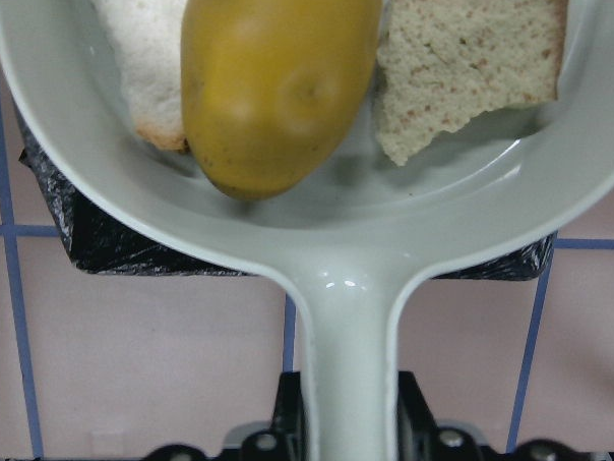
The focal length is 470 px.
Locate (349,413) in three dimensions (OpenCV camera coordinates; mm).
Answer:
(11, 50, 128)

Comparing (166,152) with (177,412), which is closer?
(166,152)

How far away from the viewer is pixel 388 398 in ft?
0.421

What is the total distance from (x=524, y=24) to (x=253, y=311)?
331mm

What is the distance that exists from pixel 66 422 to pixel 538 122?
0.470 m

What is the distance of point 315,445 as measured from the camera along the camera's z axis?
0.127 meters

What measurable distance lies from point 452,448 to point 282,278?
6.3cm

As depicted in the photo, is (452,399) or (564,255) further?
(452,399)

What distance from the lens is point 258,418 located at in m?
0.460

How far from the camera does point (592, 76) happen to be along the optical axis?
0.161 metres

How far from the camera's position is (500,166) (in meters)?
0.177

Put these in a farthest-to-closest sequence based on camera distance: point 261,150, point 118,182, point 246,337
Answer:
1. point 246,337
2. point 118,182
3. point 261,150

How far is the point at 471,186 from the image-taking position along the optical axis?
0.178 metres

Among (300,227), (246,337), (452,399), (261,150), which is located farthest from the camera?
(452,399)

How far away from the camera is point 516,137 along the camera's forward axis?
0.177 metres

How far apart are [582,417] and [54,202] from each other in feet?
1.740

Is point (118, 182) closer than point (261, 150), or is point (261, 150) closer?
point (261, 150)

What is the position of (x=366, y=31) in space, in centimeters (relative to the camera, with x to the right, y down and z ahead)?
(1.6, -5.5, 13.1)

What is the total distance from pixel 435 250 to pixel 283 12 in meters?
0.081

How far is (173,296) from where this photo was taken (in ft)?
1.385

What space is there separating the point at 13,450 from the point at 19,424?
2.9 cm

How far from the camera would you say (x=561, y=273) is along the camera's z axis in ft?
1.457

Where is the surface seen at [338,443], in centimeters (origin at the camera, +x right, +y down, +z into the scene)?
(0.8, 5.7, 12.7)
